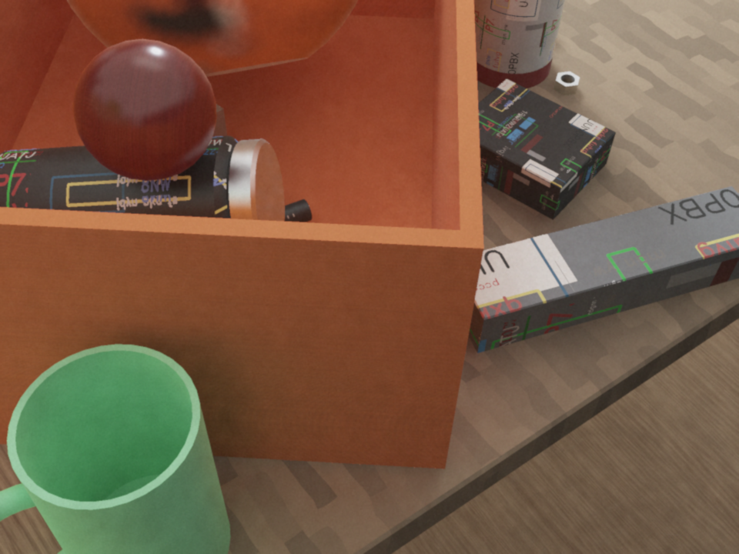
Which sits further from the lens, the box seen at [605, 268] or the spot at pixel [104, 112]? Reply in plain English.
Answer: Between the box seen at [605, 268] and the spot at pixel [104, 112], the one that lies farther from the camera is the box seen at [605, 268].
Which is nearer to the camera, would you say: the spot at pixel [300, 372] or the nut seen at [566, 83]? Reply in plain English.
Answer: Of the spot at pixel [300, 372] and the nut seen at [566, 83], the shallower in depth is the spot at pixel [300, 372].
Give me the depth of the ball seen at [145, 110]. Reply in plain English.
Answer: The camera sees the ball seen at [145, 110] at a depth of 39.4 centimetres.
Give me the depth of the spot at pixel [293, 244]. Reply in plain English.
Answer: The z-distance from the camera to the spot at pixel [293, 244] is 32.6 centimetres.
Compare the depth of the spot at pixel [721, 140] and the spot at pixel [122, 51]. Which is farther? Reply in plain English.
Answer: Of the spot at pixel [721, 140] and the spot at pixel [122, 51], the more remote from the camera is the spot at pixel [721, 140].
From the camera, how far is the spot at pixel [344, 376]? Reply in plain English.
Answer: The range from the camera to the spot at pixel [344, 376] is 39.2 centimetres.
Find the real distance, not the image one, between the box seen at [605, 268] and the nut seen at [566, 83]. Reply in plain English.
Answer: The Euclidean distance from the box seen at [605, 268] to the nut seen at [566, 83] measures 19.9 centimetres.
